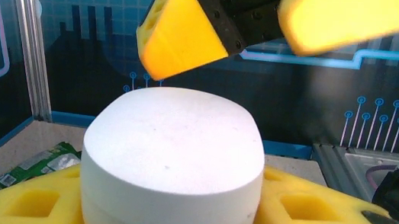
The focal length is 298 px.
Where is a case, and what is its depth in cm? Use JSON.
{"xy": [172, 169], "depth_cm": 5.2}
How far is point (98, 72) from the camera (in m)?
0.783
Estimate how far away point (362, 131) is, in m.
0.679
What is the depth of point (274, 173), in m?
0.075
